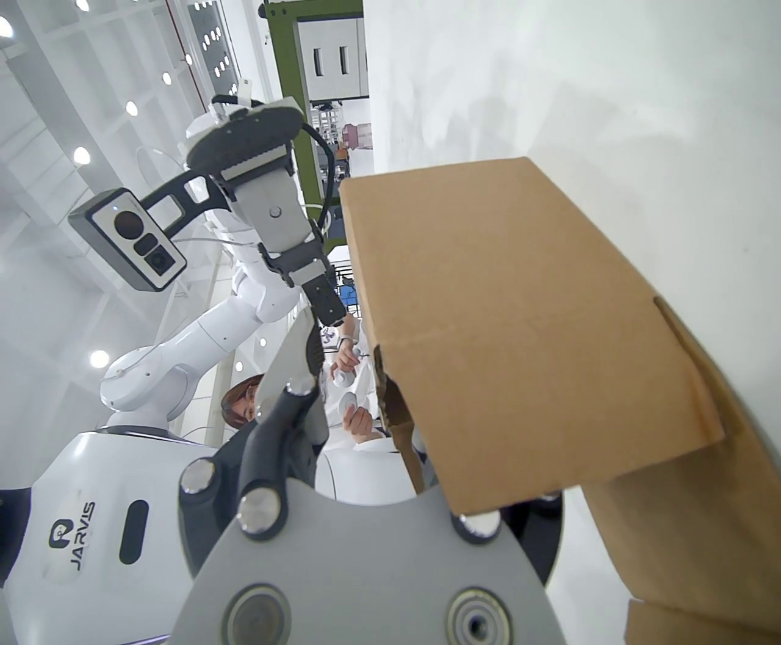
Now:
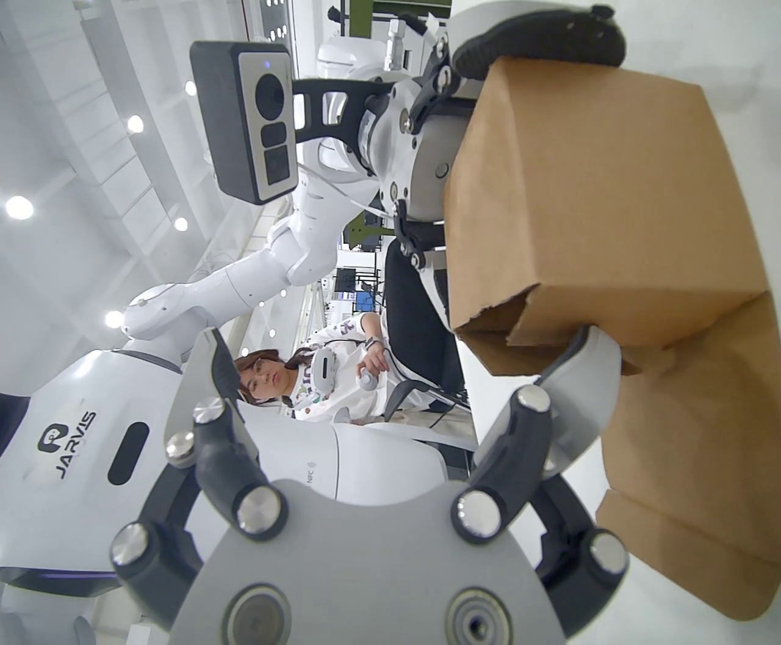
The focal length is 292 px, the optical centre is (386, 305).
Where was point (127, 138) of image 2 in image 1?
[76, 171]
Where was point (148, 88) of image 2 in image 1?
[88, 116]
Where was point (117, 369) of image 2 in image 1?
[106, 451]
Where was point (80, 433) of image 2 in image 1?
[85, 525]
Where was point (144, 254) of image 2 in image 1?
[117, 288]
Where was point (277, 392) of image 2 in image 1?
hidden
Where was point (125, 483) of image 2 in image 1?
[137, 560]
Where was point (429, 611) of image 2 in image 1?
on the gripper
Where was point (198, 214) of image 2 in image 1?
hidden
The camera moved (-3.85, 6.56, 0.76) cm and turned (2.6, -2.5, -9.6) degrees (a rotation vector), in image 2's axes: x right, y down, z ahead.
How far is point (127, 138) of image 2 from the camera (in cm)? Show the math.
Same point in image 1: (76, 171)
Lens distortion: too large to triangulate
Depth by eye ≈ 386.7 cm
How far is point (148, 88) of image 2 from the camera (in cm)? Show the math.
Same point in image 1: (88, 116)
Lens distortion: too large to triangulate
Depth by eye ≈ 380.3 cm
